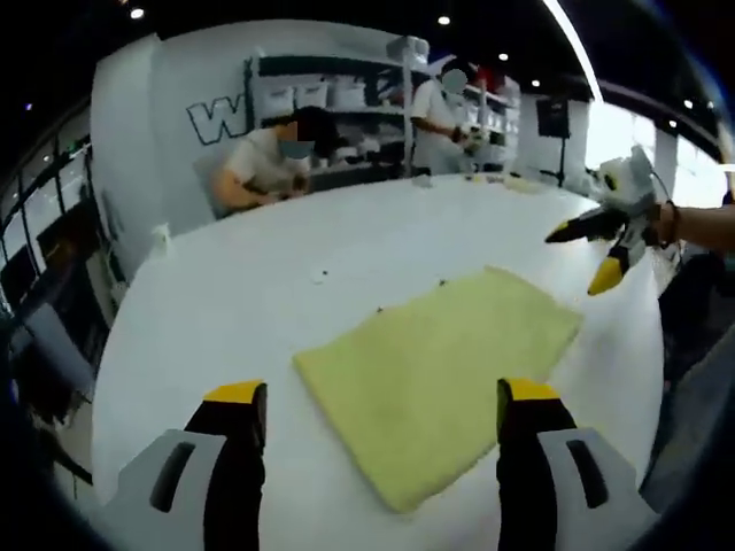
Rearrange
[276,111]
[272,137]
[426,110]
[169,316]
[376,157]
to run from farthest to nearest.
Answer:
[376,157] > [276,111] > [426,110] > [272,137] > [169,316]

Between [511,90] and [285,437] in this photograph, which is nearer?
[285,437]

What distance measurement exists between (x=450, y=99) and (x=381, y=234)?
1.325 m

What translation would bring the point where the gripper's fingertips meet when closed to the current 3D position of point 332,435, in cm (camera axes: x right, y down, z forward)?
(-3.5, 9.6, 6.6)

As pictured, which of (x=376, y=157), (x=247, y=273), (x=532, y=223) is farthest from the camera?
(x=376, y=157)

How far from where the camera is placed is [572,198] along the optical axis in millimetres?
1143

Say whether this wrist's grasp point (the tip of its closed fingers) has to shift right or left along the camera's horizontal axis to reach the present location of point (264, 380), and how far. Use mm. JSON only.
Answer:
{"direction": "left", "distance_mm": 121}

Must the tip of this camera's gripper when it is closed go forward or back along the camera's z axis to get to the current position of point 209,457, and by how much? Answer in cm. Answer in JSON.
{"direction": "back", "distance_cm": 7.9}

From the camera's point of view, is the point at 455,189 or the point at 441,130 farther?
the point at 441,130

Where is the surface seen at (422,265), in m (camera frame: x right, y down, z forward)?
(0.089, -0.022, 0.443)

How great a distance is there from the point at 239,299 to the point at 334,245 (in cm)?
23.8

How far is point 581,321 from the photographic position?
0.287m

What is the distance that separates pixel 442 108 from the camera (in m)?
1.236

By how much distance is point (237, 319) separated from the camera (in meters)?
0.326

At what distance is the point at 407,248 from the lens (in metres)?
0.506

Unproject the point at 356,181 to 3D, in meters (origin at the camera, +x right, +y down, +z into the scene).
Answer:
(-0.185, -1.053, 2.556)

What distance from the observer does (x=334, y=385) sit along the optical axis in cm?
23.3

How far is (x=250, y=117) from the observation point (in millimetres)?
1824

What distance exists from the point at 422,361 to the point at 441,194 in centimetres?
81.4

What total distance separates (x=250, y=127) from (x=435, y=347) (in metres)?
2.601

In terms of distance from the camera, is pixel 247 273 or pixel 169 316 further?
pixel 247 273

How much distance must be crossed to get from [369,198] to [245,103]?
6.841ft

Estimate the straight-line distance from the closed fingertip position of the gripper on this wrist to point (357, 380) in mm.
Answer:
128

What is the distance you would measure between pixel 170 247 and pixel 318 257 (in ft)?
1.851

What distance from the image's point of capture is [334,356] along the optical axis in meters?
0.268

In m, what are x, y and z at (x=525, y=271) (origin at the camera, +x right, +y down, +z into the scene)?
(0.301, -0.012, 0.418)

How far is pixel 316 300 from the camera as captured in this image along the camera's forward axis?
364mm
